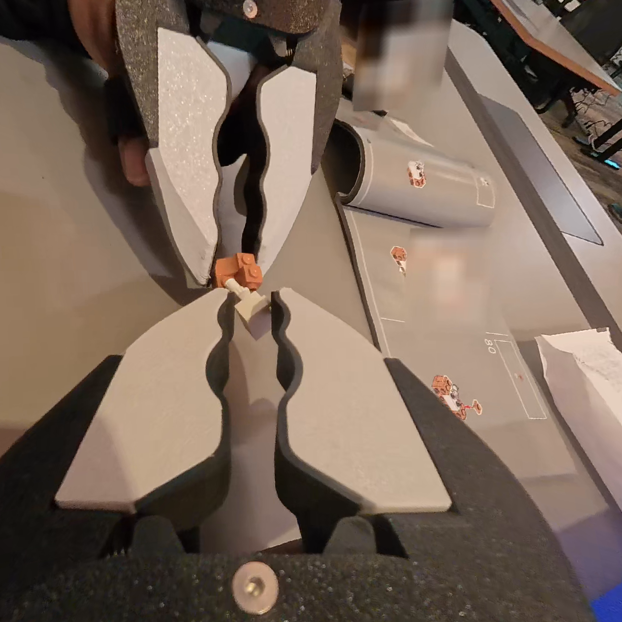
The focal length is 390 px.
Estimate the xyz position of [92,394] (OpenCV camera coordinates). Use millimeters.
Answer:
(-48, 18, 76)

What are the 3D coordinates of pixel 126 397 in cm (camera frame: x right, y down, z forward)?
(-4.0, 1.8, 7.7)

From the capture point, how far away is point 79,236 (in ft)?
0.554

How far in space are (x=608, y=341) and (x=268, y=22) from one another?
0.347m

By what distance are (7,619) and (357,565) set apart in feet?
0.144

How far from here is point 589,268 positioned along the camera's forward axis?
445mm

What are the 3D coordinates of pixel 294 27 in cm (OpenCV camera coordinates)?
(-0.9, -11.3, 15.8)

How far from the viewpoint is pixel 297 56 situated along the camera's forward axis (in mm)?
164

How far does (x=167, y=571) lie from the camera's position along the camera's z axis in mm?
47

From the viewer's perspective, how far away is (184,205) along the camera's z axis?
0.471 feet

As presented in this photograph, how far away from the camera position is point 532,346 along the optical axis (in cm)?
31.5

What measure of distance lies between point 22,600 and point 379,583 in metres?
0.045

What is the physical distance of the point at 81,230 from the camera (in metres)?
0.171

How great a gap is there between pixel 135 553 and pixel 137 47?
153 mm

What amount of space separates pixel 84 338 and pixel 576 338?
33.5 centimetres

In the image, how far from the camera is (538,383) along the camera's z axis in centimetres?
29.6

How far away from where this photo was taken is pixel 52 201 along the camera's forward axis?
0.561 ft
